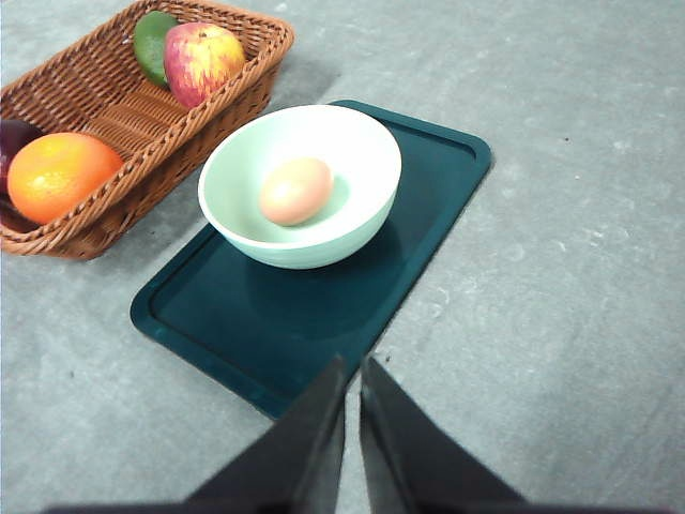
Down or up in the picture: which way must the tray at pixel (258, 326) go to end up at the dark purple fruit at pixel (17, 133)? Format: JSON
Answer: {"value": "up"}
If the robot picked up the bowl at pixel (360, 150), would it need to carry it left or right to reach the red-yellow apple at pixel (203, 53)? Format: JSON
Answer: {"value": "left"}
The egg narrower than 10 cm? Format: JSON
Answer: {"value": true}
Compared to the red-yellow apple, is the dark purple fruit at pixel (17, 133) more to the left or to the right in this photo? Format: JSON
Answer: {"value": "left"}
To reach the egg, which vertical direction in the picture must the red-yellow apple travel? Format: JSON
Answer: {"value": "down"}
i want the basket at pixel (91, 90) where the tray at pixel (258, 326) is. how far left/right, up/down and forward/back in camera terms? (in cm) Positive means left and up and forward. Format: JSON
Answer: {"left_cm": -18.3, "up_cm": -20.2, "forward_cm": -14.0}
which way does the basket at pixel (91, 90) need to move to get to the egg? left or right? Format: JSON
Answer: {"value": "right"}
